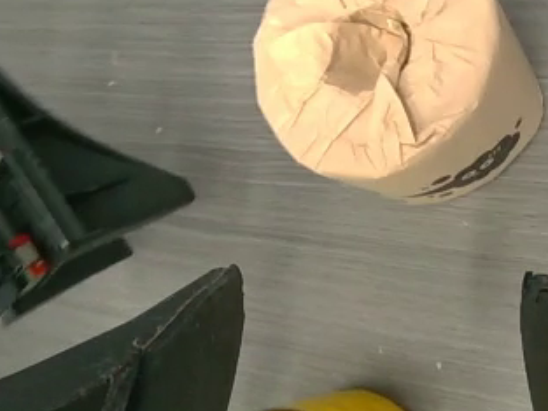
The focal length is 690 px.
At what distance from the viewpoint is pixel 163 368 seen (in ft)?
0.344

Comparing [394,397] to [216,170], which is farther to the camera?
[216,170]

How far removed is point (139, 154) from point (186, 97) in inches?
2.01

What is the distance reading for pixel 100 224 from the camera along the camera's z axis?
33.2 cm

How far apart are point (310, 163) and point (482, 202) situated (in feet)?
0.388

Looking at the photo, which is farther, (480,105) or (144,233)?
(144,233)

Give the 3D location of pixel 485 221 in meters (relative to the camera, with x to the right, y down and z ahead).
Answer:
(0.113, 0.008, 0.354)

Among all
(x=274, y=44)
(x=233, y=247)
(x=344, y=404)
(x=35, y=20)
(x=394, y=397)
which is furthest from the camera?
(x=35, y=20)

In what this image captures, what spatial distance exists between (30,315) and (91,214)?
0.695 ft

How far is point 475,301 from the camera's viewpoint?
35.2 cm

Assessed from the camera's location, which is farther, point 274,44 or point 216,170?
point 216,170

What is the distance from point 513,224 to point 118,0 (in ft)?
1.043

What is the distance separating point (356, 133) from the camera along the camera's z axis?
0.903 feet

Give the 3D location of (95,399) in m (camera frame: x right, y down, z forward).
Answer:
(-0.021, 0.023, 0.084)

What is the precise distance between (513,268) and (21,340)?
0.348m

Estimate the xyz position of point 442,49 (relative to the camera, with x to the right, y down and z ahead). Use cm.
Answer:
(6.5, -6.1, 26.1)

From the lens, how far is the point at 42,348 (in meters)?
0.502

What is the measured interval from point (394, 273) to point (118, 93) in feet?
0.774

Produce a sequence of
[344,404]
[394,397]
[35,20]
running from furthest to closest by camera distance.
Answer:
[35,20] → [394,397] → [344,404]

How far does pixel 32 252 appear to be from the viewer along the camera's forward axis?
1.053 ft

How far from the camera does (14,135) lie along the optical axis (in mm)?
315

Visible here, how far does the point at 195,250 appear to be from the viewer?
44.5 centimetres

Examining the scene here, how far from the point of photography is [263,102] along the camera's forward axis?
30.1cm
